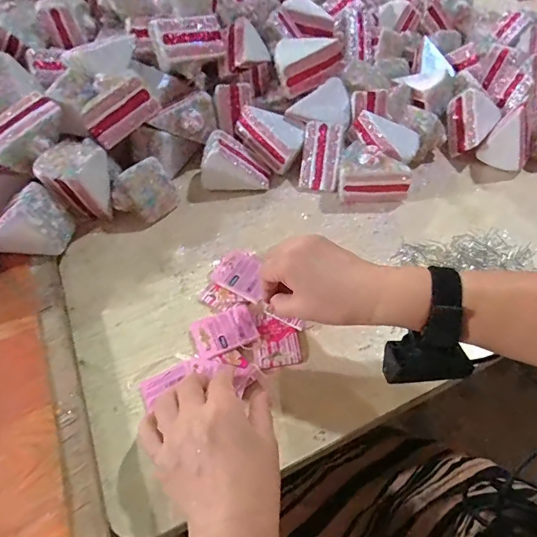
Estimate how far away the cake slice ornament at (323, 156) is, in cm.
55.3
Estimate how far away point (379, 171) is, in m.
0.505
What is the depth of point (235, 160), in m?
0.525
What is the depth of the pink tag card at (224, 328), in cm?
41.8
